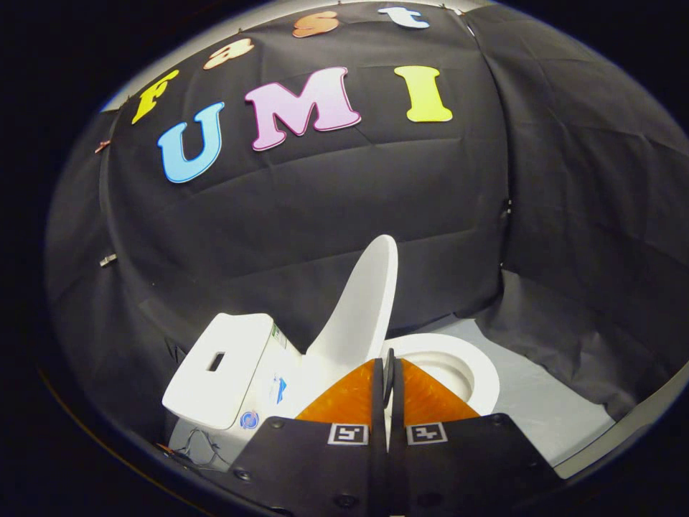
What depth does the camera see the tank at [222, 365] at?
[A] 104 millimetres [B] 198 millimetres [C] 378 millimetres
C
What depth does the camera see the spot at [303, 278] at?
[A] 959 millimetres [B] 1510 millimetres
A
What depth does the camera see the spot at [555, 272] at?
[A] 627 millimetres [B] 408 millimetres
A
What depth does the camera see the spot at [304, 291] at?
[A] 990 millimetres [B] 1588 millimetres [C] 617 millimetres
A
